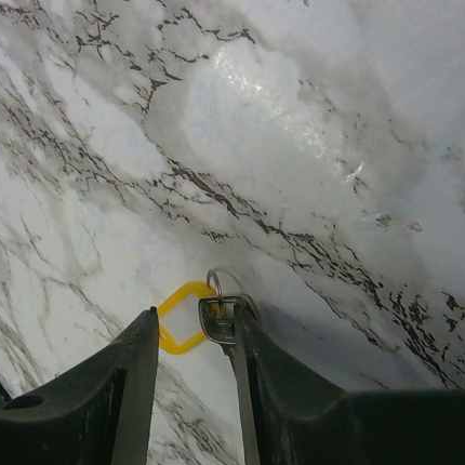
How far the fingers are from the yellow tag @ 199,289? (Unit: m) approximately 0.020 meters
